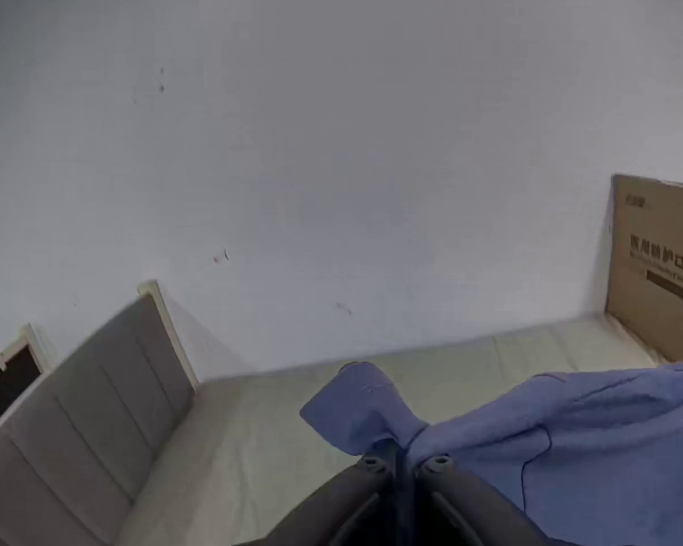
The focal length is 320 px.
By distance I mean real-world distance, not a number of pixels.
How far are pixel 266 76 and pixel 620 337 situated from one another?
4.234 ft

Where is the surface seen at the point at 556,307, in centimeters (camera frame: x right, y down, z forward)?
(71.9, 10.1, 90.9)

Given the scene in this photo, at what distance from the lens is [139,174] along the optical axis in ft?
2.812

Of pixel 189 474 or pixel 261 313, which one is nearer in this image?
pixel 189 474

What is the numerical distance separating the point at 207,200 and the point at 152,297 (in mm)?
351

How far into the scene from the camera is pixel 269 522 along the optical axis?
480 mm

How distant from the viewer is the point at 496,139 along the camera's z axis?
30.66 inches

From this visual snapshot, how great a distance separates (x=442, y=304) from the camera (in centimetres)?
93.0

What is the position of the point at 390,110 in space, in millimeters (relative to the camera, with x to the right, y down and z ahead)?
(113, -432, 780)

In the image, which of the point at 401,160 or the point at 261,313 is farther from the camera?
the point at 261,313

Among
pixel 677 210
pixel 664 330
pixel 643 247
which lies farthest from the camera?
pixel 643 247

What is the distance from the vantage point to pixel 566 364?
0.693 meters

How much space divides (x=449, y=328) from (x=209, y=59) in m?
1.085

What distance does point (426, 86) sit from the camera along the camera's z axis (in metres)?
0.752

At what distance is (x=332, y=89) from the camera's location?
773 millimetres

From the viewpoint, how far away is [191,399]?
94.9cm

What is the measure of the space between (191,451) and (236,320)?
0.419 metres

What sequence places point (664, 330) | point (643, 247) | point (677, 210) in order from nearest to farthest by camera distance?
1. point (677, 210)
2. point (664, 330)
3. point (643, 247)

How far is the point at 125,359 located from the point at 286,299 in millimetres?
498

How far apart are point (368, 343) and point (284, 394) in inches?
11.94

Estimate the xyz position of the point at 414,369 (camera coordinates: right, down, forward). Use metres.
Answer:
(0.201, 0.271, 0.853)

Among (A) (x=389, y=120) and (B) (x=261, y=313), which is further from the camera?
(B) (x=261, y=313)

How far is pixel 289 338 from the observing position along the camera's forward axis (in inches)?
39.06
